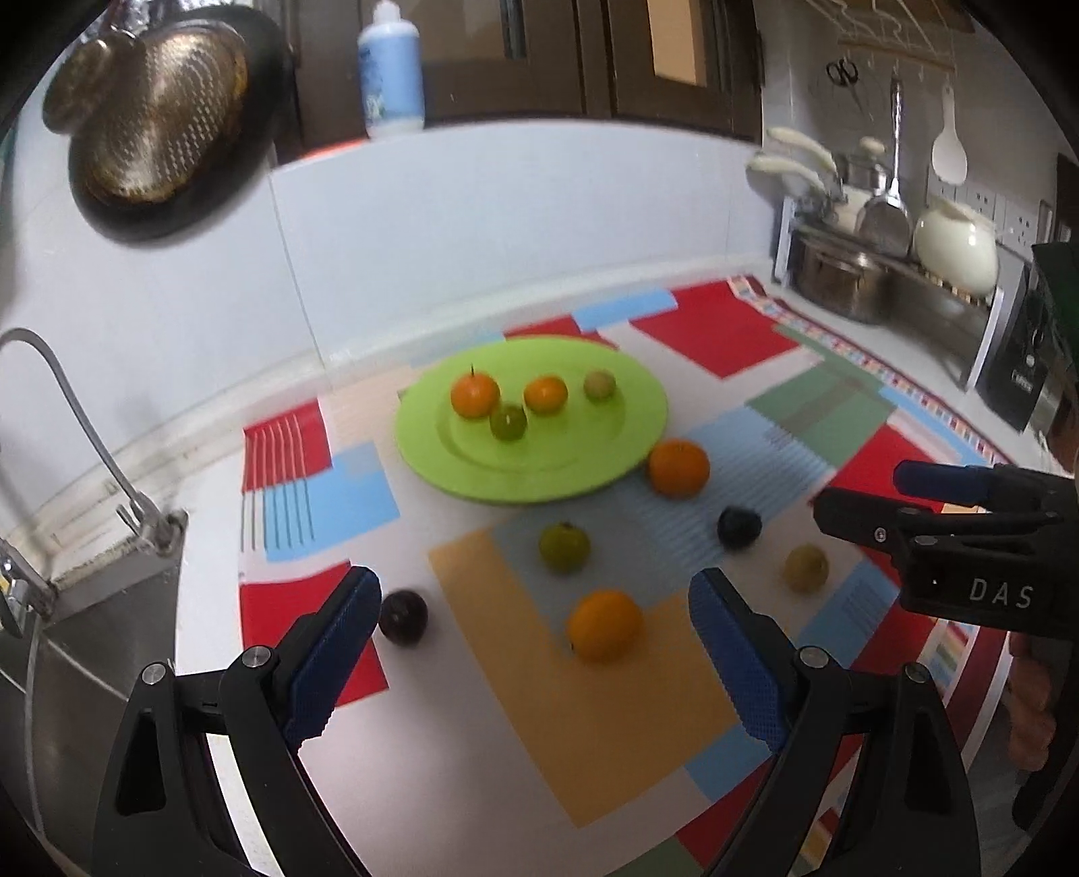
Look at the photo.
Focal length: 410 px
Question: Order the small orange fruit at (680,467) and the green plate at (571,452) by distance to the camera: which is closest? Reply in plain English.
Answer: In this photo, of the small orange fruit at (680,467) and the green plate at (571,452), the one closer to the camera is the small orange fruit.

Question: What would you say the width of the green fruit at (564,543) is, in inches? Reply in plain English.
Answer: The green fruit at (564,543) measures 1.1 inches across.

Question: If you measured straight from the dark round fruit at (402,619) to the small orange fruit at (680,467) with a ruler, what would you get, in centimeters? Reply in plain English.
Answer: The distance of the dark round fruit at (402,619) from the small orange fruit at (680,467) is about 18.4 centimeters.

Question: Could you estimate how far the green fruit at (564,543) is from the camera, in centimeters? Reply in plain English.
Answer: From where the picture was taken, the green fruit at (564,543) is about 21.9 centimeters away.

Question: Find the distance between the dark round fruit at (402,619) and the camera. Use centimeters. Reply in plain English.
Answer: The depth of the dark round fruit at (402,619) is 19.0 centimeters.

